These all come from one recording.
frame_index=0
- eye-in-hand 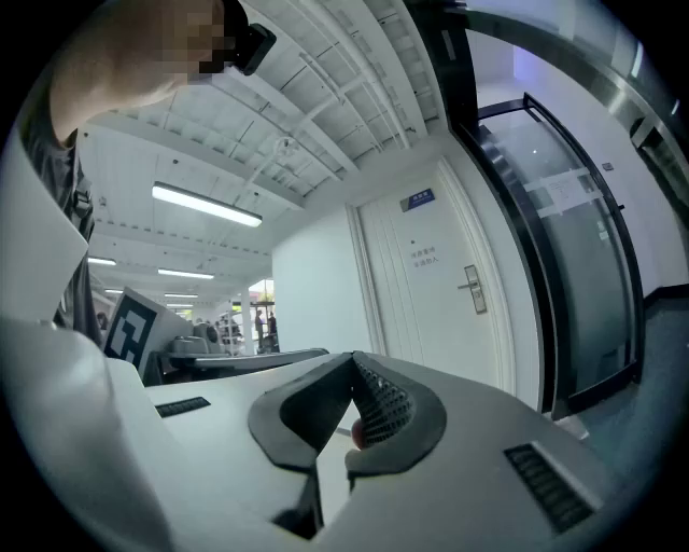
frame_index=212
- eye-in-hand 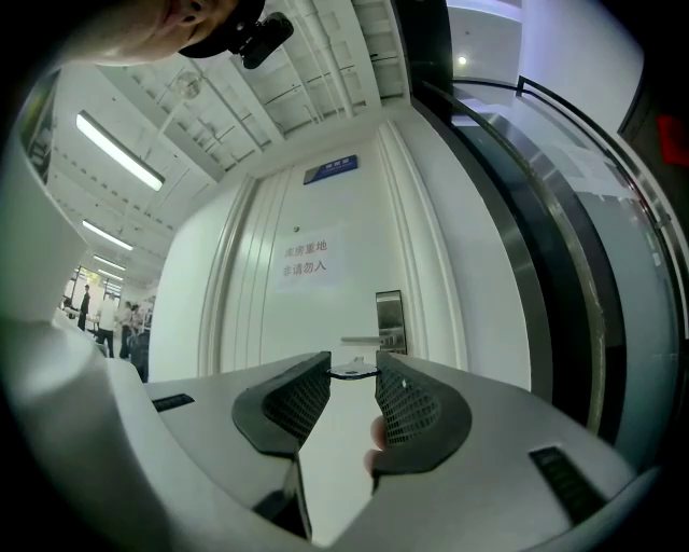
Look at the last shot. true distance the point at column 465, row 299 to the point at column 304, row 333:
0.5 m
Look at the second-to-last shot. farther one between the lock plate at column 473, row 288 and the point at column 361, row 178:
the point at column 361, row 178
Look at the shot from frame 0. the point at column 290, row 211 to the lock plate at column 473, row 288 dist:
2.3 m
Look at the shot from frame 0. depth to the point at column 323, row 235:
1.7 m
